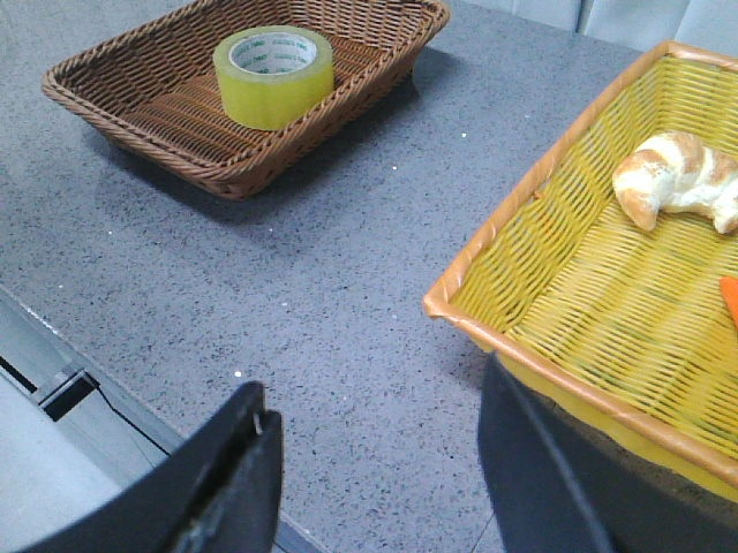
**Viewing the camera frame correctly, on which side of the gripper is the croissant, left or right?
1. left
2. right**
2

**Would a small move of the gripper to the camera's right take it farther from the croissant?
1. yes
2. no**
2

